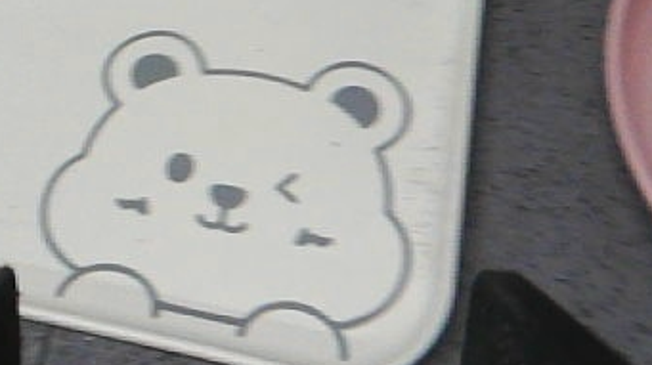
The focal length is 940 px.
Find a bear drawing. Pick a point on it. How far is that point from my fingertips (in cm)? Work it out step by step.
Where the fingertips would meet: pixel (248, 336), depth ≈ 12.0 cm
Bear drawing: pixel (234, 190), depth ≈ 29.9 cm
Ahead = object depth - fingertip depth = 29.9 - 12.0 = 17.9 cm
Right of the fingertips ≈ -0.4 cm
Down from the fingertips ≈ -0.2 cm
Straight-line distance = sqrt(ahead^2 + right^2 + down^2) = sqrt(17.9^2 + (-0.4)^2 + (-0.2)^2) = 17.9 cm
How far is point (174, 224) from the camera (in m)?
0.294
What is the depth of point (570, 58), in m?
0.321
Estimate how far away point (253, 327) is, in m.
0.275
